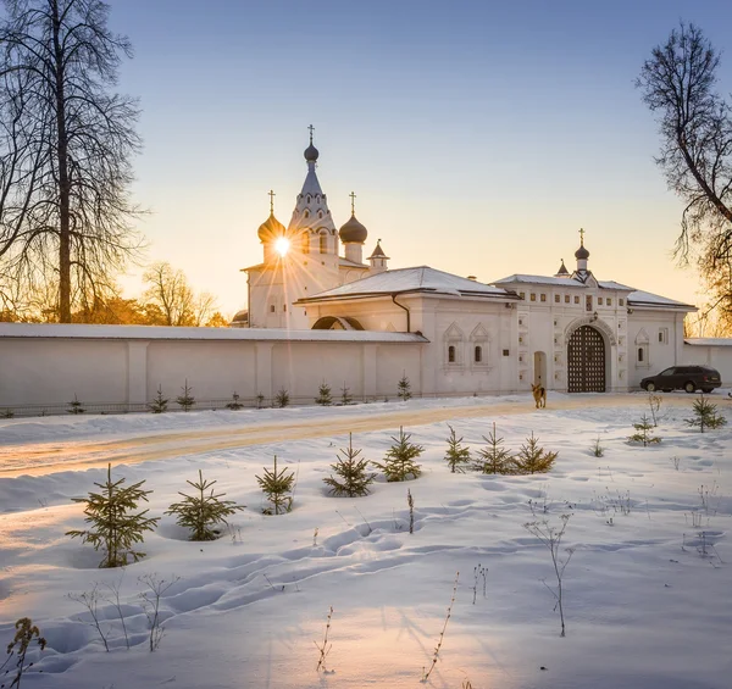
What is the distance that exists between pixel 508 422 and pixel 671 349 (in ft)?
90.3

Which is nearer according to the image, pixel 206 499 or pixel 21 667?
pixel 21 667

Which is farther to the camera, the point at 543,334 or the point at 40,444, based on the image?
the point at 543,334

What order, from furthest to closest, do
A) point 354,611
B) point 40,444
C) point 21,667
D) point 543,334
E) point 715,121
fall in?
1. point 543,334
2. point 715,121
3. point 40,444
4. point 354,611
5. point 21,667

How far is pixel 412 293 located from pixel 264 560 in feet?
82.2

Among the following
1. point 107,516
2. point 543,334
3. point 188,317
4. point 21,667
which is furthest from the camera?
point 188,317

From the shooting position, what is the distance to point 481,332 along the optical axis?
33219 millimetres

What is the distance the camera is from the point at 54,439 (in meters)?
15.8

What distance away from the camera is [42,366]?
21047mm

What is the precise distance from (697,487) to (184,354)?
17.9 meters

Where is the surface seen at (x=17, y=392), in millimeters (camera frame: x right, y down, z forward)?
(-10132, 1384, 20609)

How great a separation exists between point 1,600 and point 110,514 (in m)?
1.36

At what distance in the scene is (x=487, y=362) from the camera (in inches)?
1314

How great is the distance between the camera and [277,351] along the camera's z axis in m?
26.4

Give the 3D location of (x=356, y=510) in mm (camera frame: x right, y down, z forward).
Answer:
(-108, 1960, 8367)

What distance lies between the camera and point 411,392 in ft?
99.7

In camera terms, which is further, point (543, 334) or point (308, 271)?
point (308, 271)

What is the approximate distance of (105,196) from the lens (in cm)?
2281

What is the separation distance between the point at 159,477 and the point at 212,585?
4.97m

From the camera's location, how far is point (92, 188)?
2275 cm

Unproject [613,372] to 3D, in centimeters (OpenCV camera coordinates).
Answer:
(1335, 152, 3828)

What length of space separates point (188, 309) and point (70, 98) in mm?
45237

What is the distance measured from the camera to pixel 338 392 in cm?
2805
